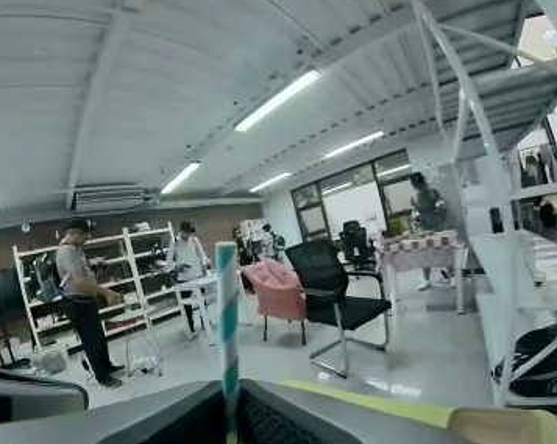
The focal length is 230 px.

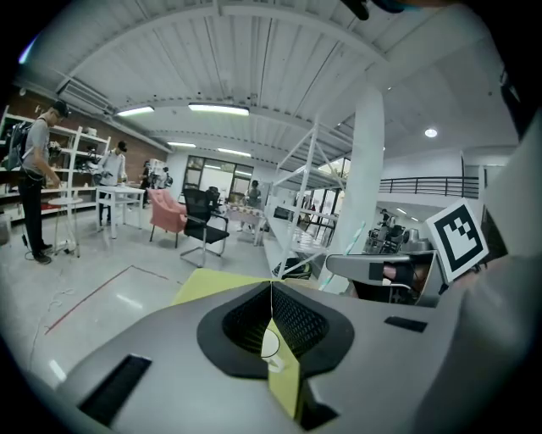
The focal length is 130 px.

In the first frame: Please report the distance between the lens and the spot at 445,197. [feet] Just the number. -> 14
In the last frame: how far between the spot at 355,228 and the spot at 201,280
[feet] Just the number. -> 4
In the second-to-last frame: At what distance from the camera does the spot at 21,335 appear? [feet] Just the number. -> 7
